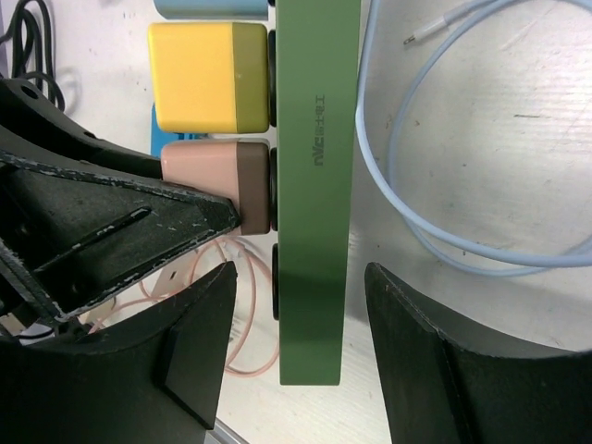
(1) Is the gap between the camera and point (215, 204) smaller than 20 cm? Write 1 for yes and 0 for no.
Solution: 1
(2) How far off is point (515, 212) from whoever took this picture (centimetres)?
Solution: It's roughly 16.1 cm from the lens.
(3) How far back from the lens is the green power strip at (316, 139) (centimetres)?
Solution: Its depth is about 12.7 cm.
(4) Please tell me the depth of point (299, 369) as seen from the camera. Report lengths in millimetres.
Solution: 159 mm from the camera.
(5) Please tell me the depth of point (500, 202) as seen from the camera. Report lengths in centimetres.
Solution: That's 16.4 cm.
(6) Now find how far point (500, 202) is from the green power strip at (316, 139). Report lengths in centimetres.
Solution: They're about 9.5 cm apart.
